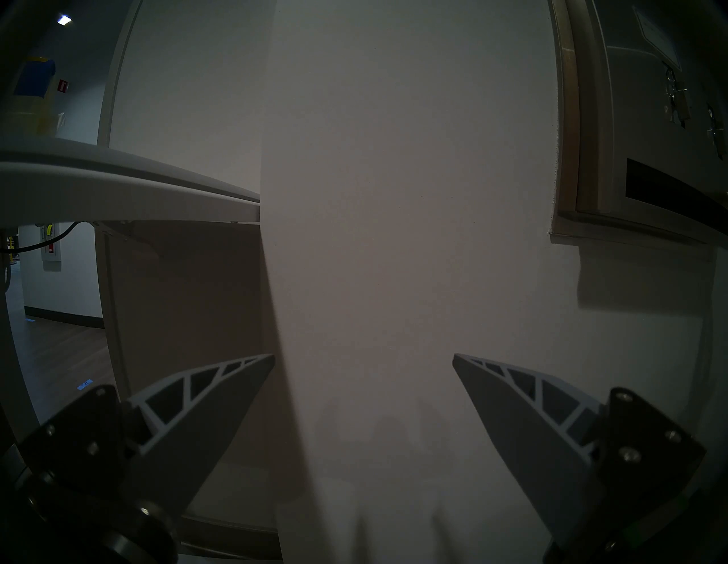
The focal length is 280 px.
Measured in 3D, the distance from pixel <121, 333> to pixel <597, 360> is 70.4 centimetres.
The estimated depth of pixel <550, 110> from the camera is 23.4 centimetres.
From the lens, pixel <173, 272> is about 39.3 centimetres away.
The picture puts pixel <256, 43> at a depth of 61.8 centimetres.
